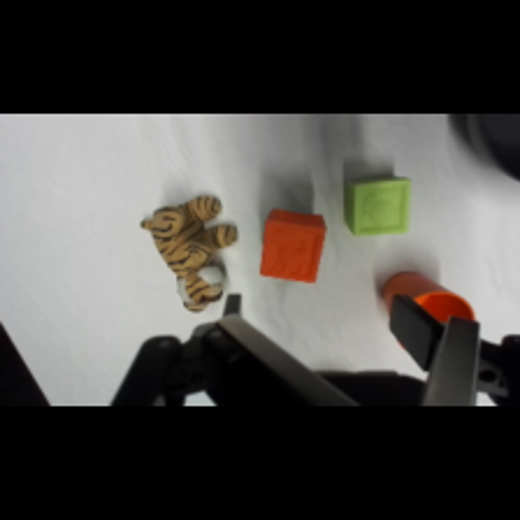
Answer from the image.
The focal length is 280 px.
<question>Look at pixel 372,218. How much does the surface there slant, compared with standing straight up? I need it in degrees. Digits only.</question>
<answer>88</answer>
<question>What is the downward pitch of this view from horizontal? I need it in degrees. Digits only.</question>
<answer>71</answer>
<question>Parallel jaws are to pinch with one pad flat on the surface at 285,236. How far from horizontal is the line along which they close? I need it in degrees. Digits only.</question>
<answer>87</answer>
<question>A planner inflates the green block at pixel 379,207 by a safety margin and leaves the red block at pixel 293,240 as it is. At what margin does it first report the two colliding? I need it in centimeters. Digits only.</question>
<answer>3</answer>
